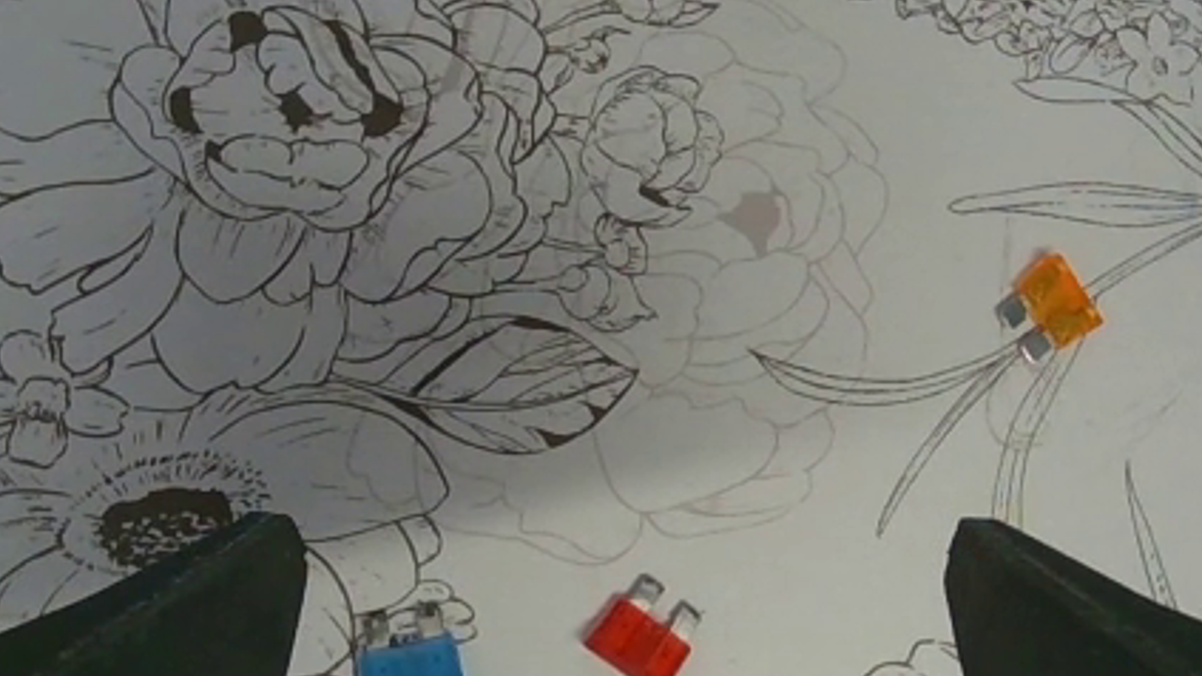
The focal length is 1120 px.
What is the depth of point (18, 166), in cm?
19.7
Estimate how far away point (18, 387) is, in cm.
19.7
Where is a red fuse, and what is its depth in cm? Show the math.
Position in the image: (629, 640)
Endpoints: (612, 607), (684, 659)
Apparent size = sqrt((684 - 612)**2 + (659 - 607)**2) = 89 px
True size ~ 1.8 cm
Distance from the camera = focal length * true size / apparent size = 1120 * 1.8 / 89 = 22.7 cm
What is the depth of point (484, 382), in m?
0.218
